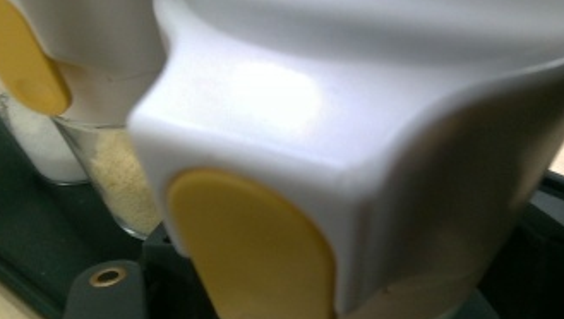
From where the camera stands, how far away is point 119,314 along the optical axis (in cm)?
5.6

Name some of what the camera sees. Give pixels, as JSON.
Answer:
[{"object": "white-lidded jar", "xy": [378, 143]}]

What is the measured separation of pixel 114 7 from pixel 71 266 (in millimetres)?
122

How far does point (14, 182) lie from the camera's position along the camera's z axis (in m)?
0.19

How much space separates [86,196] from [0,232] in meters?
0.04

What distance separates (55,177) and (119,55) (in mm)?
126

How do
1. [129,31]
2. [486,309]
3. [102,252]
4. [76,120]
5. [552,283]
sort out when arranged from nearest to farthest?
[552,283]
[129,31]
[76,120]
[486,309]
[102,252]

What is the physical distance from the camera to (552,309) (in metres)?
0.07

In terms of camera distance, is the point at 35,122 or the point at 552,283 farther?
the point at 35,122

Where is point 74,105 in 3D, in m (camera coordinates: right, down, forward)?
(-0.052, -0.014, 0.099)

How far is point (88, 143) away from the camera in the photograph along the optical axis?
117 millimetres

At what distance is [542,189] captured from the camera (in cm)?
17.9

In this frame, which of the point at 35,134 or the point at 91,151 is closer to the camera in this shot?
the point at 91,151

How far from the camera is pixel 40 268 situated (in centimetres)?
15.8

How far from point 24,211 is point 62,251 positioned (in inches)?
1.27

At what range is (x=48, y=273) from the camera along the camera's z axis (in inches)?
6.16

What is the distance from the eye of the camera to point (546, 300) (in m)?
0.07

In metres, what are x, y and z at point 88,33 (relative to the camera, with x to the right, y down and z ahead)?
(-0.039, -0.026, 0.081)
